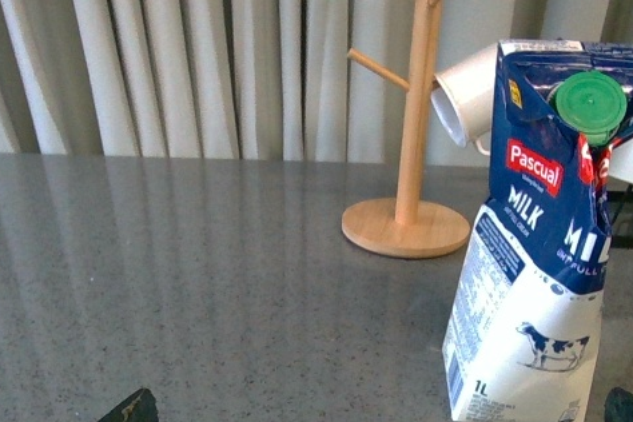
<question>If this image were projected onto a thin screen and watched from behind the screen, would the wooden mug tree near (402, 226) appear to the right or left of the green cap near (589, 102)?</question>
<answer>right</answer>
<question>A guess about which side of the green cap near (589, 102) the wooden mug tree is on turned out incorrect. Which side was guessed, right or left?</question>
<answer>right</answer>
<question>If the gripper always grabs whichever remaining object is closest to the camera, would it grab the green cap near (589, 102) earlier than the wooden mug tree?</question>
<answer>yes</answer>
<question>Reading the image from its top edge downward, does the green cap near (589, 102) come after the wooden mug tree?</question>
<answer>no</answer>
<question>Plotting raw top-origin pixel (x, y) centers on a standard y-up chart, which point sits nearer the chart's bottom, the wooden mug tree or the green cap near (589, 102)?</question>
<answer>the green cap</answer>
